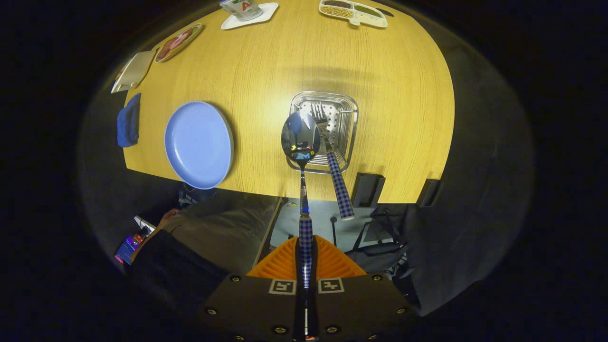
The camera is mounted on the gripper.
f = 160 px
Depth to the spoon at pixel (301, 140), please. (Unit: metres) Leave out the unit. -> 0.154
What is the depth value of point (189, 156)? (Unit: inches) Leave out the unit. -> 11.1
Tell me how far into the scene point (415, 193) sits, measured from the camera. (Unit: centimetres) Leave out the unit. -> 29.5
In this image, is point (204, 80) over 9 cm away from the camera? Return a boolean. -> true
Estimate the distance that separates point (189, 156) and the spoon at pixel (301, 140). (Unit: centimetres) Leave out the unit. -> 29.7
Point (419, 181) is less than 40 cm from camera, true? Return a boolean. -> true
